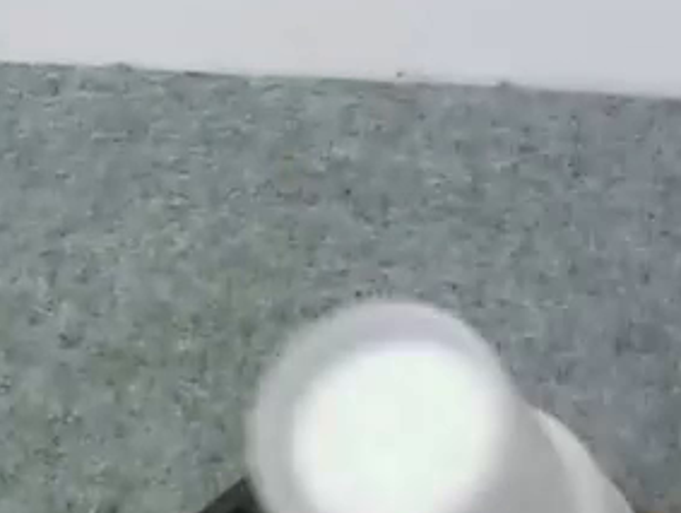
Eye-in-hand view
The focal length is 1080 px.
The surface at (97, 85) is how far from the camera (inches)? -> 19.1
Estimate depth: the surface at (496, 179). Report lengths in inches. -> 16.2
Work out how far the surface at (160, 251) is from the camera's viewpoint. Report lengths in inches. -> 16.4
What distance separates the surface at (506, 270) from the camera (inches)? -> 15.0
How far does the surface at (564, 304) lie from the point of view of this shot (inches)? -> 14.4
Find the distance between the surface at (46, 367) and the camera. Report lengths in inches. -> 15.4
